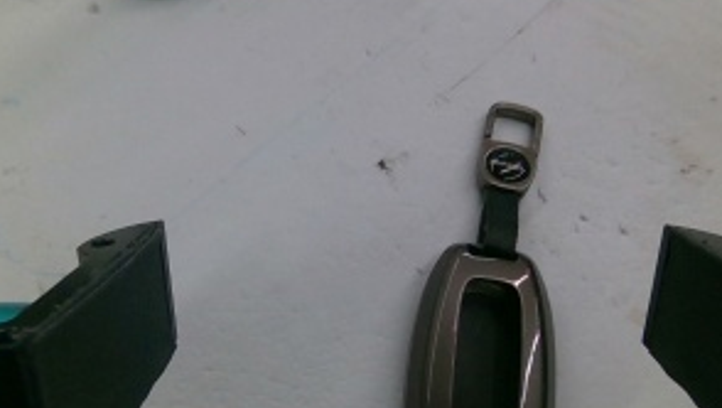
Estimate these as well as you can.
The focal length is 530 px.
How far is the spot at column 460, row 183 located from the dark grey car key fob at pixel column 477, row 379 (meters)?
about 0.077 m
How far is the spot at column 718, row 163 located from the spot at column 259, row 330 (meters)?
about 0.182 m
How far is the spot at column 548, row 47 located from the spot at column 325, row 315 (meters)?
about 0.153 m
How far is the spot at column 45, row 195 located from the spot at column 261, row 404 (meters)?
about 0.112 m
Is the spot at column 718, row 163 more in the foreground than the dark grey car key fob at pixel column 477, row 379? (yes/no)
no
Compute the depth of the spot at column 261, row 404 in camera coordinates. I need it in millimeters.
about 158 mm
